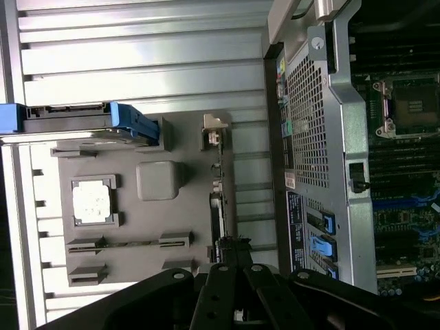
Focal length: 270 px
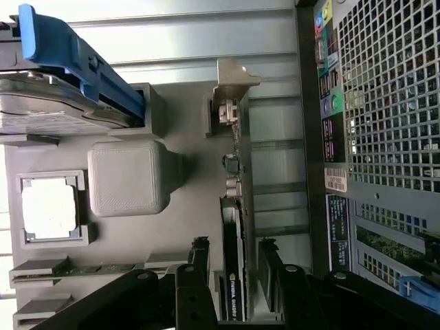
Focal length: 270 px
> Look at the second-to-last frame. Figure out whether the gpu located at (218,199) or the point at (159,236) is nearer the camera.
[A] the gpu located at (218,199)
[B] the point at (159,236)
[A] the gpu located at (218,199)
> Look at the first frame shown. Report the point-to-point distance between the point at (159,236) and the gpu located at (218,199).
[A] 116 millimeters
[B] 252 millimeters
[A] 116 millimeters
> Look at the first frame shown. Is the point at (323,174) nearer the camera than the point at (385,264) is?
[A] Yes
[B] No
[A] Yes
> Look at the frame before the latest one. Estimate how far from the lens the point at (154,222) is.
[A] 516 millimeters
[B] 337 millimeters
[B] 337 millimeters
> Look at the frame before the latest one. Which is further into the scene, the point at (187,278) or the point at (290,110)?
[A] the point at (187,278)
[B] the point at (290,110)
[B] the point at (290,110)
